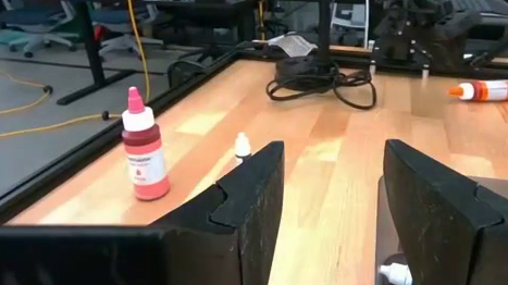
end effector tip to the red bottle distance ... 286 mm
